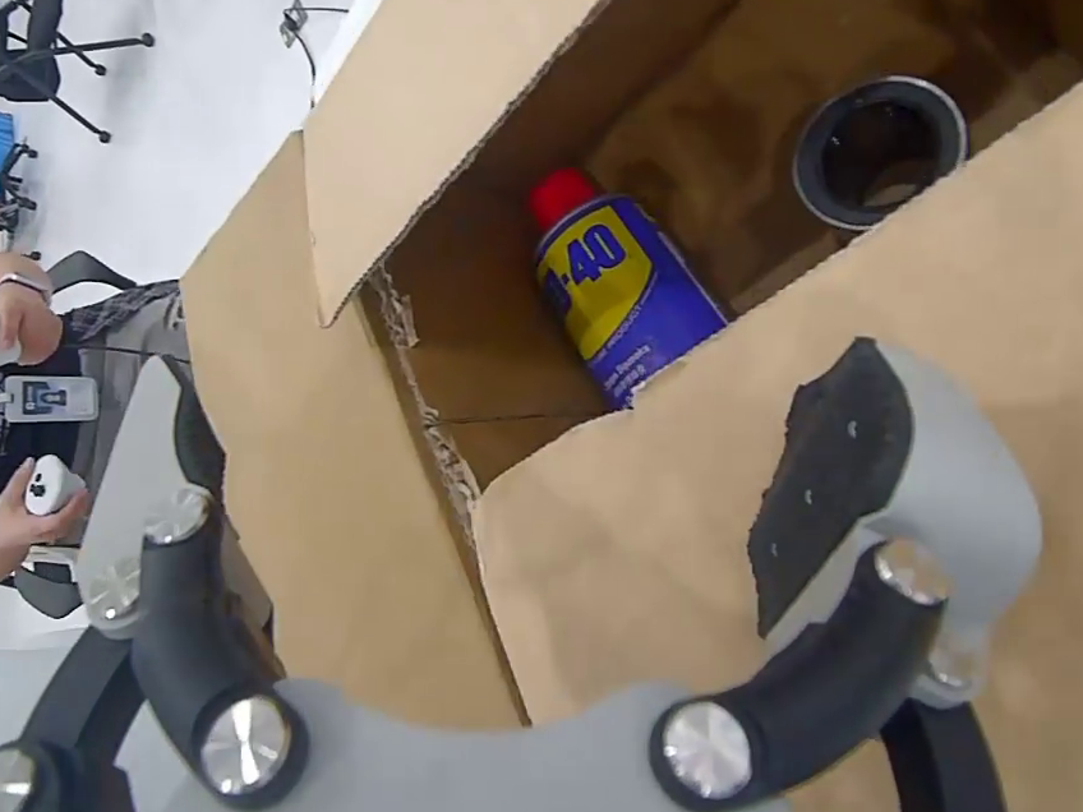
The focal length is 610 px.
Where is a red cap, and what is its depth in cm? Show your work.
Location: (563, 197)
Edges: (532, 213), (588, 175)
Span in the image = √((588 − 532)² + (213 − 175)²) = 68 px
Actual span ≈ 3.4 cm
Distance from the camera = focal length × actual span / span in the image = 610 × 3.4 / 68 = 30.5 cm
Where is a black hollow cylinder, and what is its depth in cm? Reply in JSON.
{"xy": [880, 147], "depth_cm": 22.6}
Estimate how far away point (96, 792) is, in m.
0.067
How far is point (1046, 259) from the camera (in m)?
0.095
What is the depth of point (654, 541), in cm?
13.9
